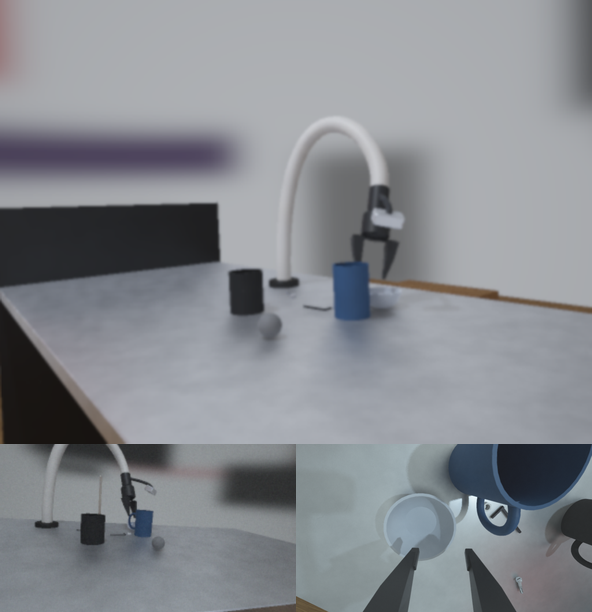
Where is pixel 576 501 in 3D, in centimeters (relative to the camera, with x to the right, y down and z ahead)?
(24.1, -4.7, 23.4)

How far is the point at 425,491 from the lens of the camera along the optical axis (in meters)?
0.176

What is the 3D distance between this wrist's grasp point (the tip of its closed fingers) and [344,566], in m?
0.155

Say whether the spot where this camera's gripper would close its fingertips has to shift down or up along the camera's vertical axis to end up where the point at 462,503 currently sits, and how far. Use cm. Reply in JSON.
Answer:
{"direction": "up", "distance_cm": 6.0}

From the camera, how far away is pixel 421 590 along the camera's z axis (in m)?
0.232

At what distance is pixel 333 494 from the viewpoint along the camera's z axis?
156 mm

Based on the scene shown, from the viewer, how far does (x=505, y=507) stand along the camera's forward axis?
0.209 m

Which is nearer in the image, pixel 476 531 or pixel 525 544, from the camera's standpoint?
pixel 476 531

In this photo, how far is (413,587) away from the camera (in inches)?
8.90

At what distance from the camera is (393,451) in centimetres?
15.3

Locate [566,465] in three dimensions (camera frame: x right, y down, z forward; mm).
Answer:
(94, -47, 98)

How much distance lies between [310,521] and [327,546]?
0.119 feet

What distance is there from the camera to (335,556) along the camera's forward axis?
0.594 feet

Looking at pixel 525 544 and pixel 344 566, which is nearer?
pixel 344 566

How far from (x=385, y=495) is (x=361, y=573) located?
0.415 feet

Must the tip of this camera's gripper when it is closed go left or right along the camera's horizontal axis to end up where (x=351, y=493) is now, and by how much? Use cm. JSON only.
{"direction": "left", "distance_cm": 11.2}

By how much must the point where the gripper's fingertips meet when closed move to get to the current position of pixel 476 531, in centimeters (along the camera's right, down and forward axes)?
(5.6, -1.8, 7.6)

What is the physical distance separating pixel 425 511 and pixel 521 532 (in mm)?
178

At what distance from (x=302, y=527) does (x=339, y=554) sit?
52mm

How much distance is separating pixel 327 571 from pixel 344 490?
12.1 cm

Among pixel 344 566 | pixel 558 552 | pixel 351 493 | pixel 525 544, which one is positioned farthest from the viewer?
pixel 558 552

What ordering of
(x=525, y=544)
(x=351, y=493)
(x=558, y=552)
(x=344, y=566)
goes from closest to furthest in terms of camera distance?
(x=351, y=493)
(x=344, y=566)
(x=525, y=544)
(x=558, y=552)

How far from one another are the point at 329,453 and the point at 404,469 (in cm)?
8.0

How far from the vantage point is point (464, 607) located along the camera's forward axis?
270 mm

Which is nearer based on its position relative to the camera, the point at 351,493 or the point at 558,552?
the point at 351,493

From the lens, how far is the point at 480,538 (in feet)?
0.718

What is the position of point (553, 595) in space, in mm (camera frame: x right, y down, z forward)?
(273, 167, 320)
